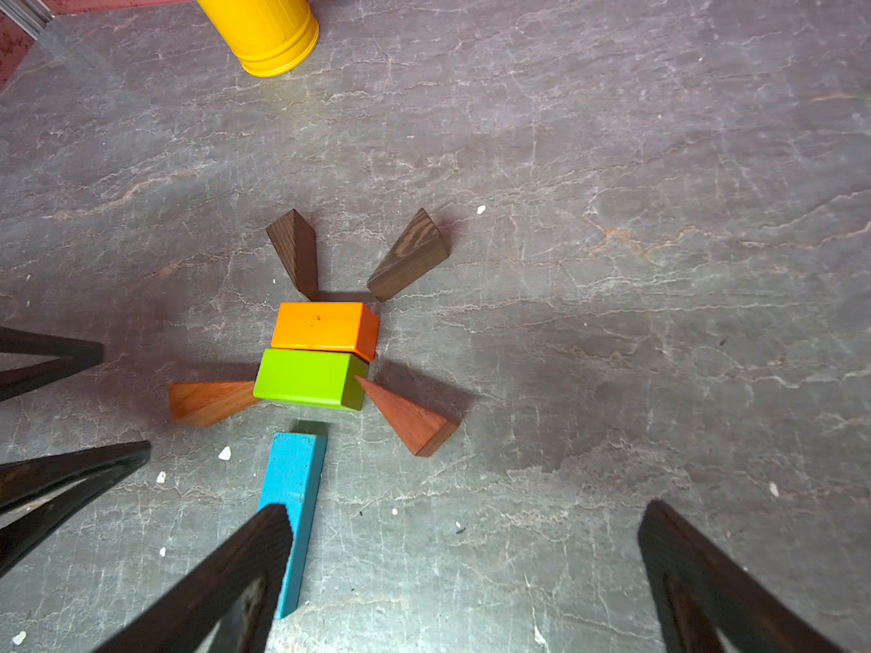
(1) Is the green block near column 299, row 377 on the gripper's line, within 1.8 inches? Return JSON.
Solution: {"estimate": false}
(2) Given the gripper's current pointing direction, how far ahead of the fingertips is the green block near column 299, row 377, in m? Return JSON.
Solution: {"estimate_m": 0.124}
